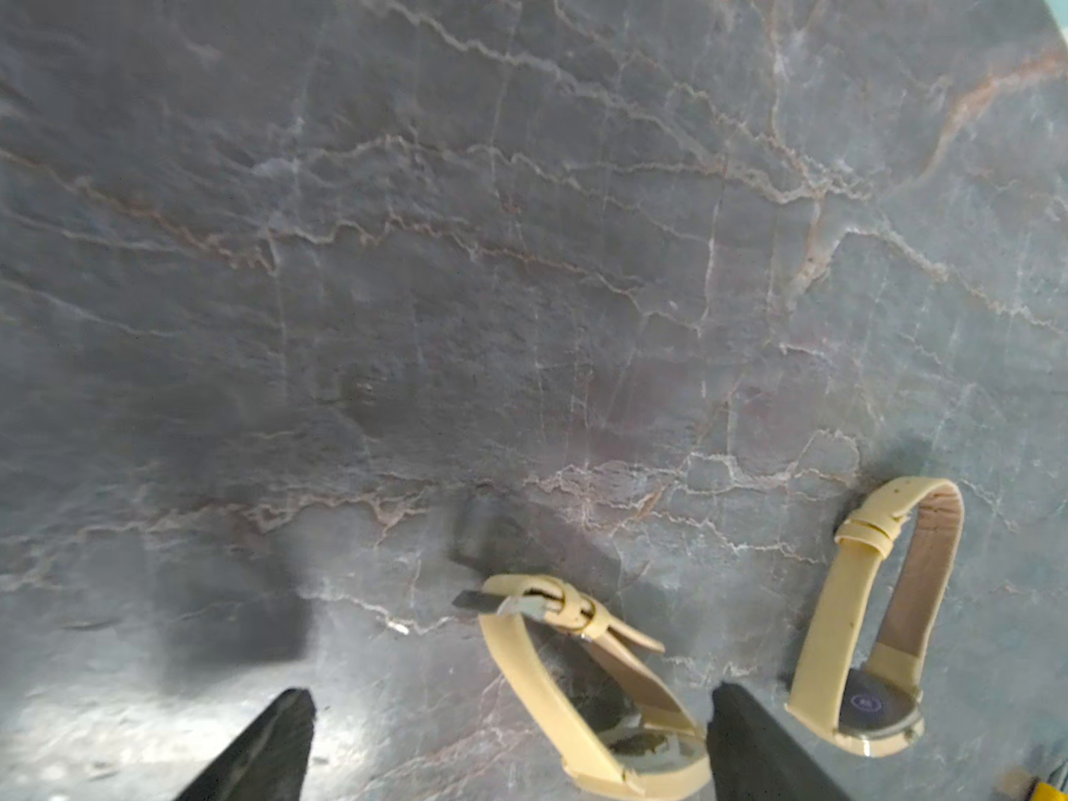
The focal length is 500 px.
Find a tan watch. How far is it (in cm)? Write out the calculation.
Pixel: (858, 708)
Endpoints: (848, 751), (900, 478)
Size in the image = √((900 − 848)² + (751 − 478)²) = 278 px
Real size ≈ 8.7 cm
Distance = focal length × real size ÷ size in the image = 500 × 8.7 ÷ 278 = 15.6 cm
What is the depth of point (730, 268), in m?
0.134
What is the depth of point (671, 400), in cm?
13.4
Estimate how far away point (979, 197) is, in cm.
17.4
